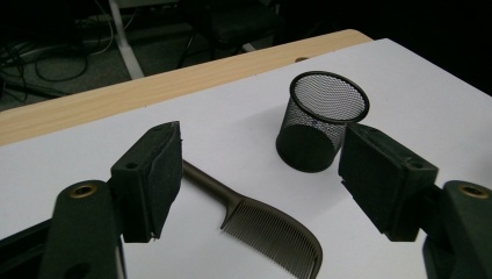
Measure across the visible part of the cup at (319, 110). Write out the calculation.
Physical span ≈ 12.7 cm
Opposite edges: (284, 160), (344, 77)
Span in pixels = √((344 − 284)² + (160 − 77)²) = 102 px
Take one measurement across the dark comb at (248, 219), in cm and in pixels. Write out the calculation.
Physical span ≈ 4.5 cm
Opposite edges: (237, 238), (259, 202)
Span in pixels = √((259 − 237)² + (238 − 202)²) = 42 px
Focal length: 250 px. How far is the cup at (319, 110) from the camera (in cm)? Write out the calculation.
Distance from the camera = focal length × physical span / span in pixels = 250 × 12.7 / 102 = 31.1 cm
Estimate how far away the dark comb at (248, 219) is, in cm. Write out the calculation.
Distance from the camera = focal length × physical span / span in pixels = 250 × 4.5 / 42 = 26.8 cm
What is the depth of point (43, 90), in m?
1.277
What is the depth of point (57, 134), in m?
0.328
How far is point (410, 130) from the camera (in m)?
0.406
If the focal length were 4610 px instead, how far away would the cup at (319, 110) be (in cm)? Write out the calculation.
Distance from the camera = focal length × physical span / span in pixels = 4610 × 12.7 / 102 = 574.0 cm
